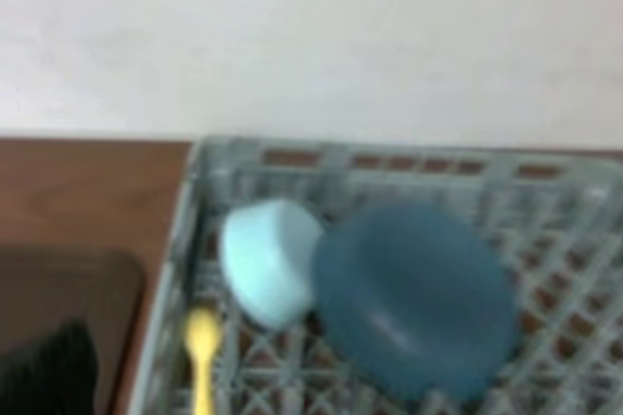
> How long is the white bowl please, in mm?
About 109 mm.
> I'd like to know the width of the white bowl. Measure in mm.
Around 75 mm across.
> Any idea how wide the blue plate is, in mm?
Just about 178 mm.
> Checking: how far is the white bowl at (274,231) from the blue plate at (412,281), in mm?
Best guess: 124 mm.
